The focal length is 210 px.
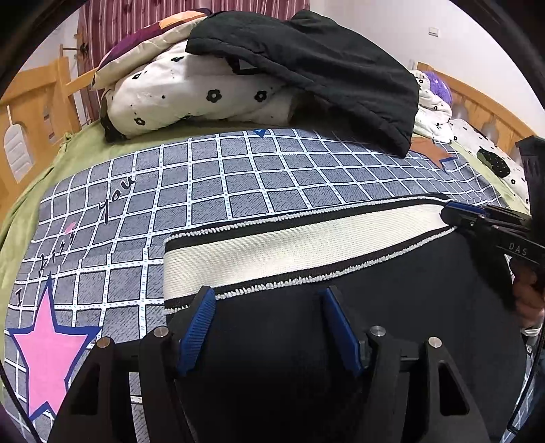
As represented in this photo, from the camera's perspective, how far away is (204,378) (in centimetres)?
8.1

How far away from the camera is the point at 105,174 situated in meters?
0.225

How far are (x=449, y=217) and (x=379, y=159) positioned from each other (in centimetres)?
19.1

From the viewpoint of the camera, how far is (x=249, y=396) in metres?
0.077

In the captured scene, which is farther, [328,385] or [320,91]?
[320,91]

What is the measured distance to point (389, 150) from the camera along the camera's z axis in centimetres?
33.3

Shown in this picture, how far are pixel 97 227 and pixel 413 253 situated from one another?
0.317 metres

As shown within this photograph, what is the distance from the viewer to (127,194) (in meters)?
0.225

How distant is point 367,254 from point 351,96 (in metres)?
0.294

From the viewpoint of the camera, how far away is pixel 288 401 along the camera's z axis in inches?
2.96

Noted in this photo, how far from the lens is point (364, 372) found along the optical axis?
0.191 ft

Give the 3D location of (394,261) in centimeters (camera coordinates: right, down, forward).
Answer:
(8.6, 1.7, 12.5)

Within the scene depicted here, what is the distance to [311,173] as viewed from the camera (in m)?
0.259

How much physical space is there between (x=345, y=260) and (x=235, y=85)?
354mm

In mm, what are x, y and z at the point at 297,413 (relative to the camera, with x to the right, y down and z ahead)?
(13, 82, 71)

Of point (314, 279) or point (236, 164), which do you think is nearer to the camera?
point (314, 279)

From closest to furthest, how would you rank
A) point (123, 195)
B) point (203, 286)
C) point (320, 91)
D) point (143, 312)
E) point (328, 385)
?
point (328, 385)
point (203, 286)
point (143, 312)
point (123, 195)
point (320, 91)

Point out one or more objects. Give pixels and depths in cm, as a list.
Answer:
- grey-blue checked bedspread (238, 177): 24.5 cm
- wide cream waistband (290, 245): 12.8 cm
- black jacket (324, 68): 25.4 cm
